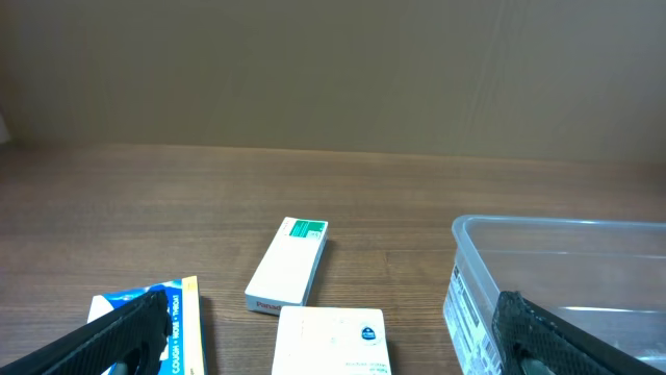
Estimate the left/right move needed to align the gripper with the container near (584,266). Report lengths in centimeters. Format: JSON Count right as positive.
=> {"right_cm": 22}
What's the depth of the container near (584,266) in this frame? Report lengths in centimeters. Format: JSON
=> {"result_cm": 30}
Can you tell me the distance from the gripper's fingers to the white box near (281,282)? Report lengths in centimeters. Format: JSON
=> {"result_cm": 22}
